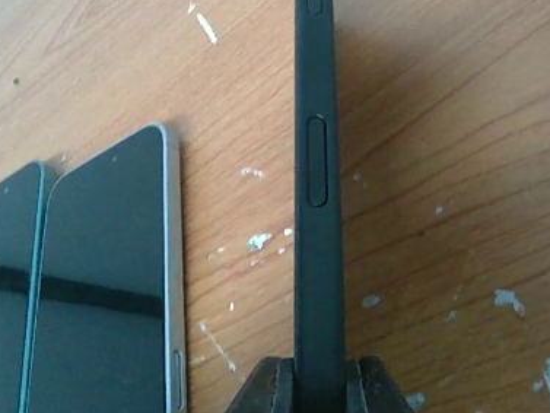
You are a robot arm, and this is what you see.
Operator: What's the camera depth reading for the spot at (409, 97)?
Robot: 16.3 centimeters from the camera.
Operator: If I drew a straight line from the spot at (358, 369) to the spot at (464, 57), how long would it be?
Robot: About 10.5 centimeters.
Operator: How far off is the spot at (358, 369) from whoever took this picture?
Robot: The camera is 8.6 centimeters from the spot at (358, 369).
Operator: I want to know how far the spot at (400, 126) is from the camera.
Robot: It's about 16.2 centimeters away.
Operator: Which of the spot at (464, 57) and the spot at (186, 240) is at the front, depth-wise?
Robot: That's the spot at (464, 57).
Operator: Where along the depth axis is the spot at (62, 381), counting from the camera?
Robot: Looks like 19.9 centimeters.
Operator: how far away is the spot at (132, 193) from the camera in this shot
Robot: The depth is 21.0 centimeters.
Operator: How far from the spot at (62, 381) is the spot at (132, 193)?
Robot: Somewhere around 6.8 centimeters.
